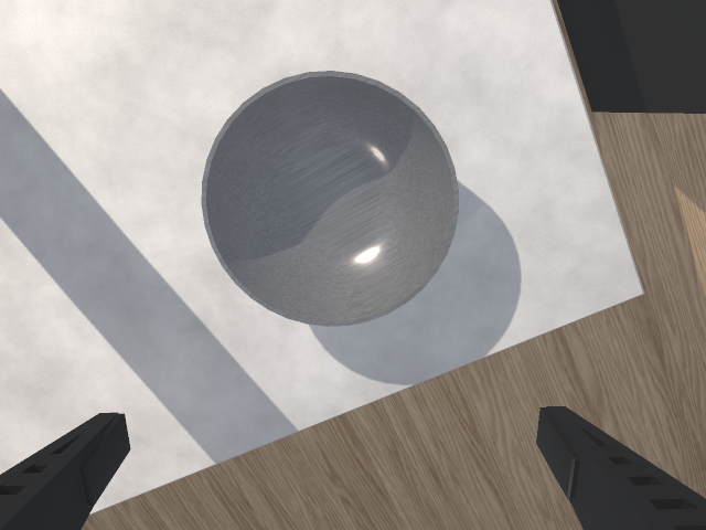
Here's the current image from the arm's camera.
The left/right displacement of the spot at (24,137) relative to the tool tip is 22.9 centimetres to the left.
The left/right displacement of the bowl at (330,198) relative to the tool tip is 1.0 centimetres to the left.
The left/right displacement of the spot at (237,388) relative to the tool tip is 9.0 centimetres to the left.
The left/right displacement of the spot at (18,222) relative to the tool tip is 24.7 centimetres to the left.
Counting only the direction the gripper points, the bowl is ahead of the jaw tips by 26.2 centimetres.
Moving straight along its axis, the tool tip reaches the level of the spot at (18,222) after 27.1 centimetres.
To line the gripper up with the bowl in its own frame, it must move 0.9 centimetres up.
